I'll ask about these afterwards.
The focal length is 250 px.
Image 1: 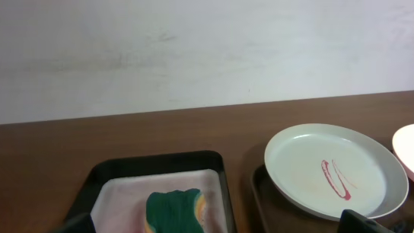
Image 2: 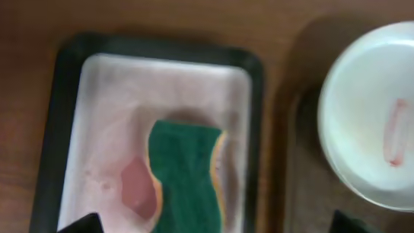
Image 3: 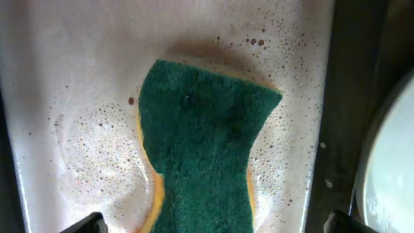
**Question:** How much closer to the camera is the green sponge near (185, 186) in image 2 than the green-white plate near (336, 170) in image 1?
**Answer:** 13.8 cm

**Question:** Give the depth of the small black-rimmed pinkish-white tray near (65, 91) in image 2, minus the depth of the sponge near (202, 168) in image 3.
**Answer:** 12.1 cm

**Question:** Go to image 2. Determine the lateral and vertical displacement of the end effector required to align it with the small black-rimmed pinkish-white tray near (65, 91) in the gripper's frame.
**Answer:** left by 15.1 cm, up by 0.6 cm

